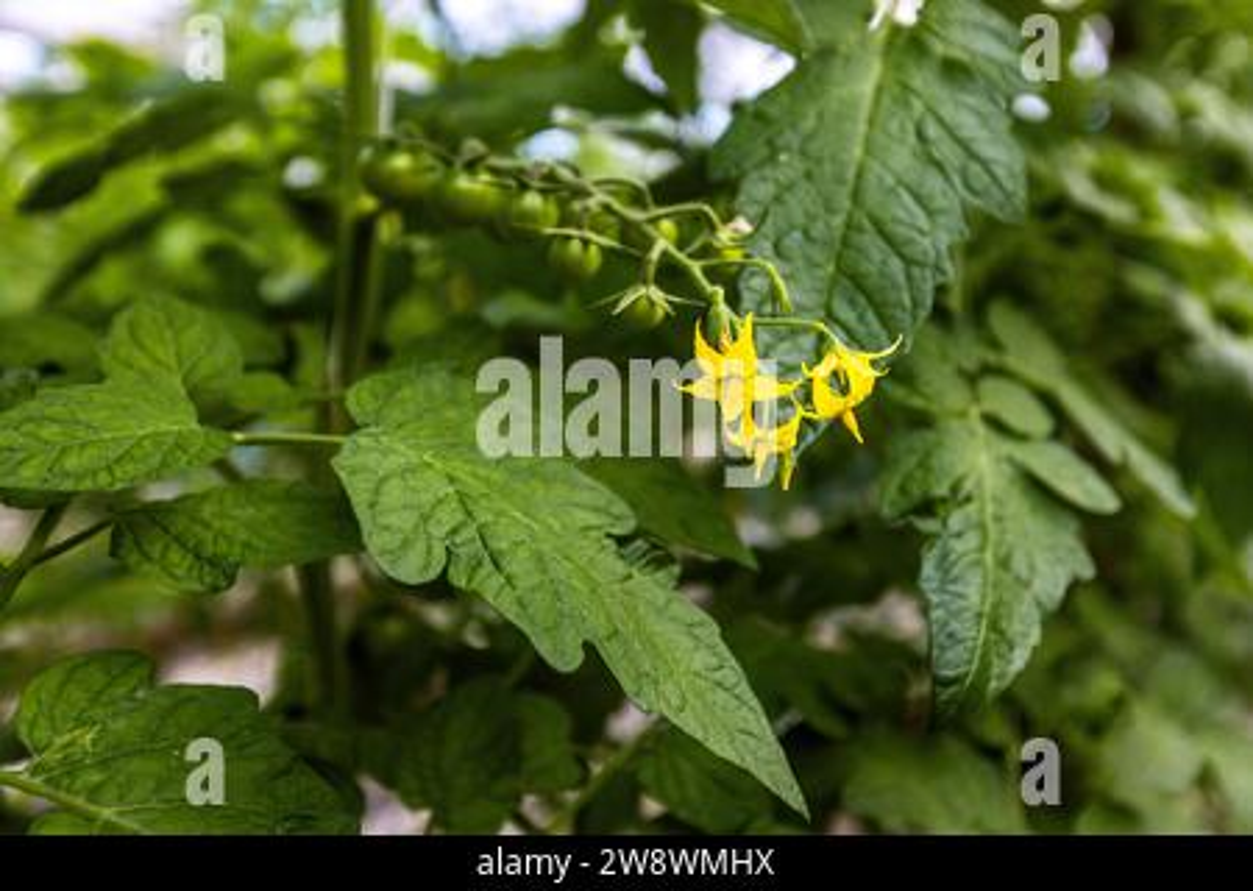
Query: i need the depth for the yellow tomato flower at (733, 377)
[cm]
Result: roughly 35.8cm
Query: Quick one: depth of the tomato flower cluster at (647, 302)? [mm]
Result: roughly 377mm
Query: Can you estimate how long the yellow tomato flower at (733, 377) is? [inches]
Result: roughly 0.9in
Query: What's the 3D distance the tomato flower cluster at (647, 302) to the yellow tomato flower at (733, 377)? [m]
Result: roughly 0.028m
